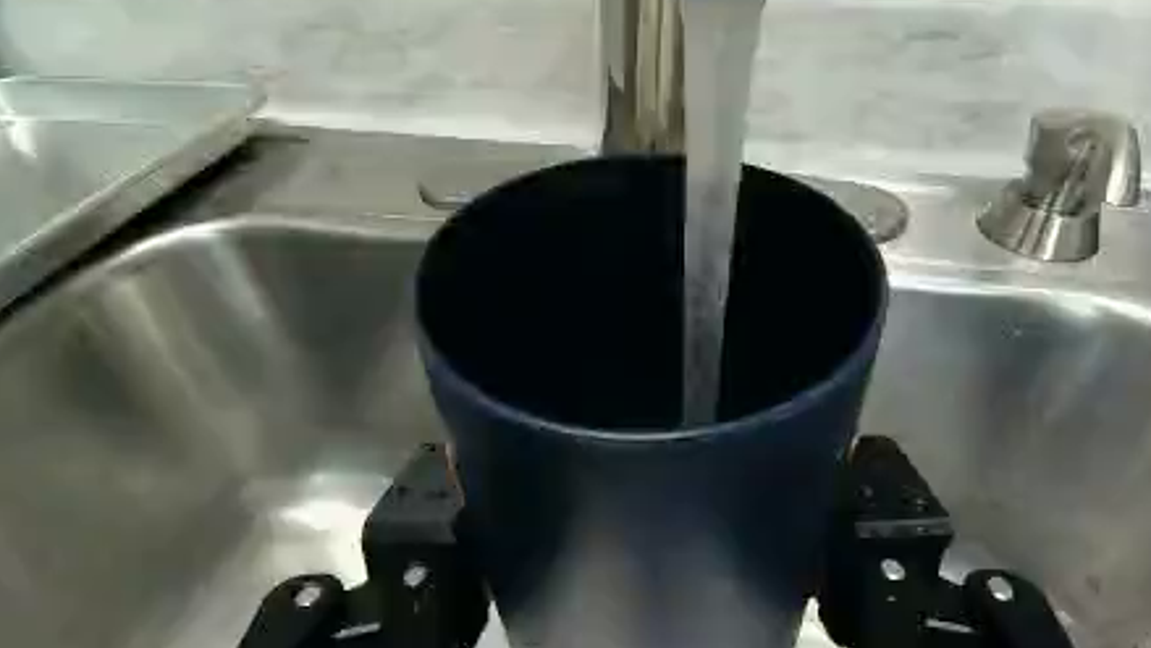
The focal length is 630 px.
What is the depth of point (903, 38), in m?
0.343
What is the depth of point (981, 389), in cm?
30.9
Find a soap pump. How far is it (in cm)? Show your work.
Pixel: (1063, 187)
Opposite edges: (1030, 258), (1111, 117)
Span in the image = √((1111 − 1030)² + (258 − 117)²) = 163 px
Real span ≈ 7.0 cm
Depth = focal length × real span / span in the image = 630 × 7.0 / 163 = 27.1 cm
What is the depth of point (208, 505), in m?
0.371
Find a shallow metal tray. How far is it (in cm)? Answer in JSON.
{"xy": [35, 187], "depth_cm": 37.5}
